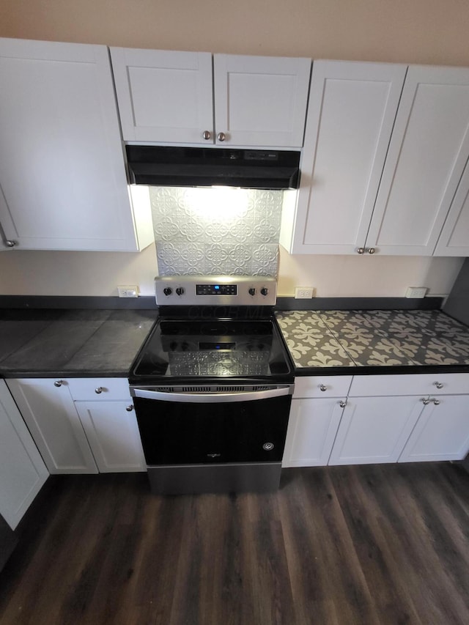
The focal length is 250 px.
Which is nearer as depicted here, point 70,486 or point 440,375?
point 440,375

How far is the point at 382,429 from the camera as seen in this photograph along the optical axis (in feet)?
4.92

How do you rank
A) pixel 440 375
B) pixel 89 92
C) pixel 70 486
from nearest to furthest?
1. pixel 89 92
2. pixel 440 375
3. pixel 70 486

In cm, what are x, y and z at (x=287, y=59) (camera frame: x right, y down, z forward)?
(21, -102, 100)

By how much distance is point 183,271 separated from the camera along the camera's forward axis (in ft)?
5.35

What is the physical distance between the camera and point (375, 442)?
1544 mm

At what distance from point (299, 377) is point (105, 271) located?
1.38 metres

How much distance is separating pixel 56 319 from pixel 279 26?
2026 mm

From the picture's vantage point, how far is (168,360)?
4.34 feet

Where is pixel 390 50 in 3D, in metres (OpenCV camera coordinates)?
(0.78, -1.32, 1.26)

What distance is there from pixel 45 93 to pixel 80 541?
7.16 ft

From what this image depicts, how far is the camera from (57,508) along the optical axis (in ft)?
4.92

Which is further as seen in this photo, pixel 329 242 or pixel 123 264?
pixel 123 264

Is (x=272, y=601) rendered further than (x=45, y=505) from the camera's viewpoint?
No

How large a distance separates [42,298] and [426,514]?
2.80m

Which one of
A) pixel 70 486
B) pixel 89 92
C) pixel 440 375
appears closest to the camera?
pixel 89 92

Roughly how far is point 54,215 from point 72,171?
229 millimetres

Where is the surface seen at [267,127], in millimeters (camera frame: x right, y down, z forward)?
(146, -806, 1088)

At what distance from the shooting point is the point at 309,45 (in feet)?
4.05

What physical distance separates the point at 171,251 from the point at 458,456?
7.58ft

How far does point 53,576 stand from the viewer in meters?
1.24

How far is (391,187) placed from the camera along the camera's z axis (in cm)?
124

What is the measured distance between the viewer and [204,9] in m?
1.17
